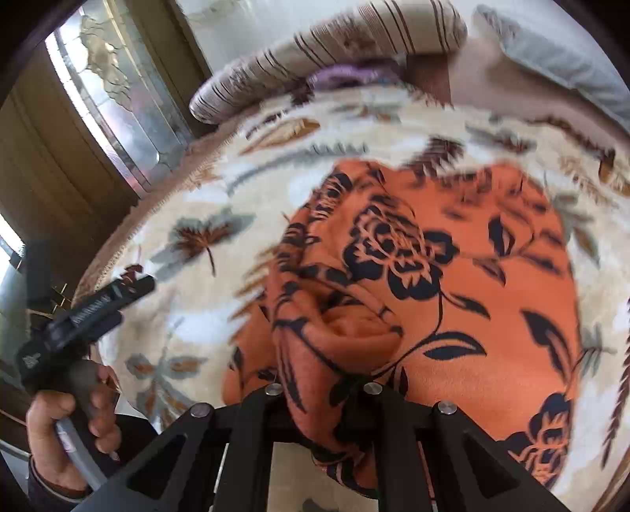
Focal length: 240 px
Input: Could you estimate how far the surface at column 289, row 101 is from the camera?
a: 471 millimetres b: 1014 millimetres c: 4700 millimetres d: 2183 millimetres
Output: a: 471 millimetres
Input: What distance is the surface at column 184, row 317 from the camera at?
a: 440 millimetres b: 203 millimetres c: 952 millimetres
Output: b: 203 millimetres
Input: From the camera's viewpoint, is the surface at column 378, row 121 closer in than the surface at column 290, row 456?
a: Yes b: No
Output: b: No
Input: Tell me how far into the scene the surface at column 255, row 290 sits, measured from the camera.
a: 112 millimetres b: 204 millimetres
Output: b: 204 millimetres
